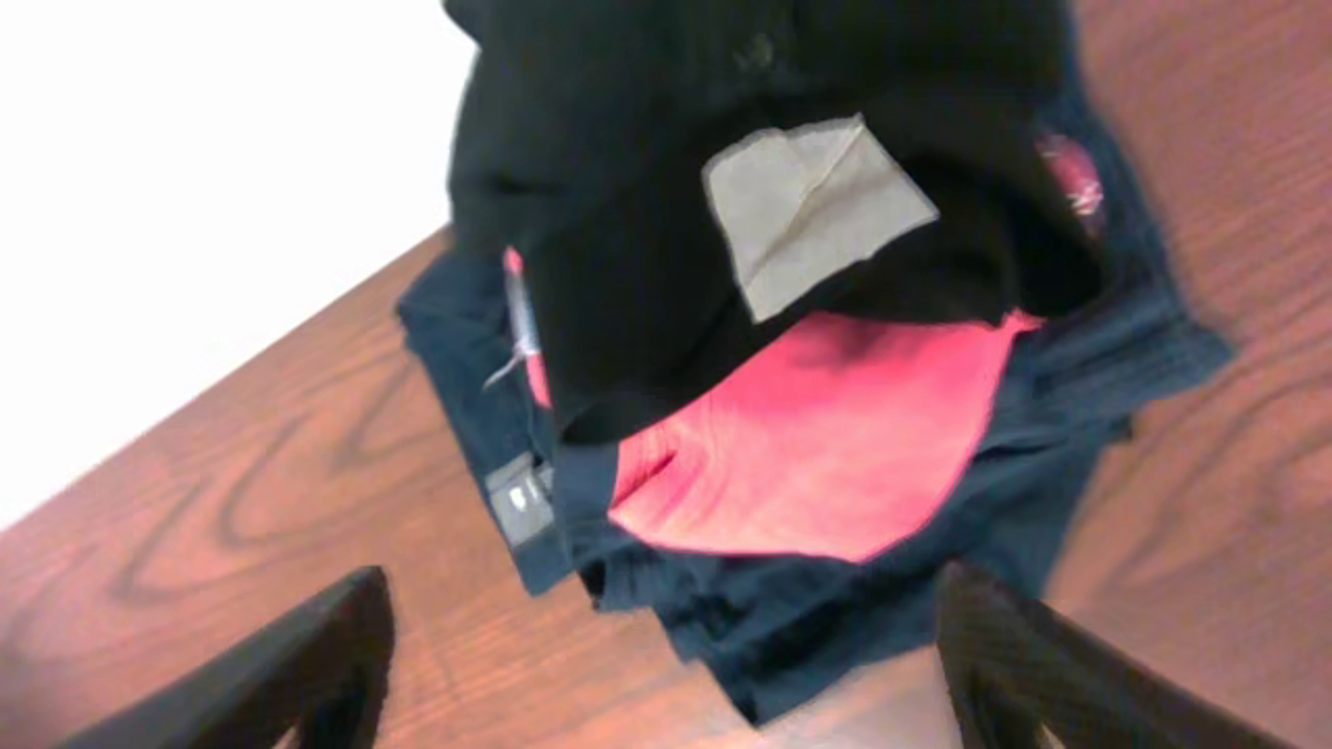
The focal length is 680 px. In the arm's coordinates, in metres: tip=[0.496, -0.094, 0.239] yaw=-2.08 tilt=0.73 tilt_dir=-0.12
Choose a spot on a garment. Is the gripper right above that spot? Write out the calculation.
Garment: pixel (590, 142)
Where the gripper would land: (818, 561)
Error right in the image ≈ -0.059 m
Error up in the image ≈ 0.142 m
Image right, in the arm's axes = (cos(yaw), sin(yaw)) = (cos(-2.08), sin(-2.08)) = (-0.487, -0.873)
Image up, in the arm's axes = (-sin(yaw), cos(yaw)) = (0.873, -0.487)
Move = error right × image right + error up × image up = -0.059 × (-0.487, -0.873) + 0.142 × (0.873, -0.487) = (0.153, -0.018) m
Goal = tip + move = (0.496, -0.094) + (0.153, -0.018) = (0.649, -0.112) m
Distance to move = √(0.153² + (-0.018)²) = 0.154 m
Lined up (within 0.02 m)? 0.154 ≥ 0.02, so no
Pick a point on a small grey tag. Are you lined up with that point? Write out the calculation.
Small grey tag: pixel (521, 481)
Where the gripper would land: (818, 561)
Error right in the image ≈ -0.143 m
Error up in the image ≈ 0.036 m
Image right, in the arm's axes = (cos(yaw), sin(yaw)) = (cos(-2.08), sin(-2.08)) = (-0.487, -0.873)
Image up, in the arm's axes = (-sin(yaw), cos(yaw)) = (0.873, -0.487)
Move = error right × image right + error up × image up = -0.143 × (-0.487, -0.873) + 0.036 × (0.873, -0.487) = (0.101, 0.107) m
Goal = tip + move = (0.496, -0.094) + (0.101, 0.107) = (0.597, 0.013) m
Distance to move = √(0.101² + 0.107²) = 0.147 m
Lined up (within 0.02 m)? 0.147 ≥ 0.02, so no
